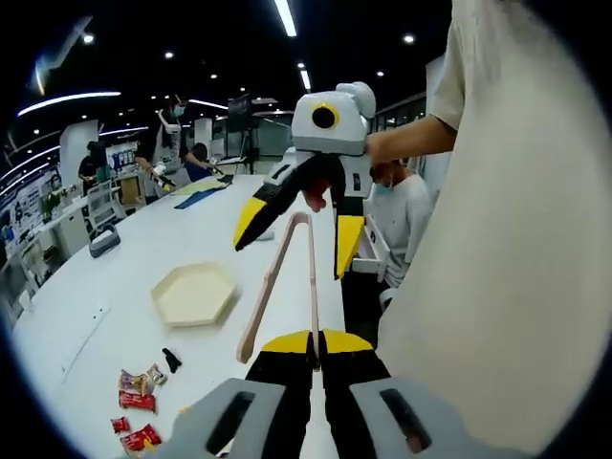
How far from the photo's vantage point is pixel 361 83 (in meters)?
0.168

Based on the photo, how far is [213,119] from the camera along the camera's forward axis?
4536 millimetres

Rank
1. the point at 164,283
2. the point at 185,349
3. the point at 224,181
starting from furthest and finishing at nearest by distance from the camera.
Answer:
1. the point at 224,181
2. the point at 164,283
3. the point at 185,349

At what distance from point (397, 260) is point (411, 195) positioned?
0.960ft

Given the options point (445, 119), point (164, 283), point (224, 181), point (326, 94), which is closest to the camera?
point (326, 94)

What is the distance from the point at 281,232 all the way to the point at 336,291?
0.336 meters

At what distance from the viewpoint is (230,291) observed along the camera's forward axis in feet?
1.285

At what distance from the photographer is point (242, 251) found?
59.1cm

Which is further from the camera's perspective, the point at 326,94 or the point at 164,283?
the point at 164,283

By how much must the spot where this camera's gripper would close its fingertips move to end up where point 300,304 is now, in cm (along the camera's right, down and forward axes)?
(-2.2, 9.5, 28.6)

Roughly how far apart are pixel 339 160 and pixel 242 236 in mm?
120

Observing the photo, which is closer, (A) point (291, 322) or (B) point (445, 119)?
(B) point (445, 119)

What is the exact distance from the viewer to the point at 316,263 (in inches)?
21.80

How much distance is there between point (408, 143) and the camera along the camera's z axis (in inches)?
10.23

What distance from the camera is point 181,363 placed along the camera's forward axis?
24.0 centimetres

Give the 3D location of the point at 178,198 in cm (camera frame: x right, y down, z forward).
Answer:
(-87.2, -24.1, 109.3)

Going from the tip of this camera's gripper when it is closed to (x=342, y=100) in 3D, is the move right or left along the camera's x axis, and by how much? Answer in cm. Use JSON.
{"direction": "right", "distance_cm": 3.1}

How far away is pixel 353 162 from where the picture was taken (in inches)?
7.49

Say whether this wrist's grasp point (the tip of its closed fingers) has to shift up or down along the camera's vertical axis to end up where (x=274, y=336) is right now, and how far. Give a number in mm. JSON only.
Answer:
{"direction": "down", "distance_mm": 132}

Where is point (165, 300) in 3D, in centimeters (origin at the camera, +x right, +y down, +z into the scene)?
(-33.9, 15.1, 36.0)

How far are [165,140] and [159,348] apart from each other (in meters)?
1.478

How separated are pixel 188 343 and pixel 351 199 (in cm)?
36.8

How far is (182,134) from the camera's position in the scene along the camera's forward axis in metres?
1.219

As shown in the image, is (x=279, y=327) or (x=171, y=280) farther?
(x=171, y=280)

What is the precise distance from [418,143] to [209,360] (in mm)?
490

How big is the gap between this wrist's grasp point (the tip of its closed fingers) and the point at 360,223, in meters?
0.076

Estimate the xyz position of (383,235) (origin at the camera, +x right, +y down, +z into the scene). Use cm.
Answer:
(31.2, 0.1, 84.8)
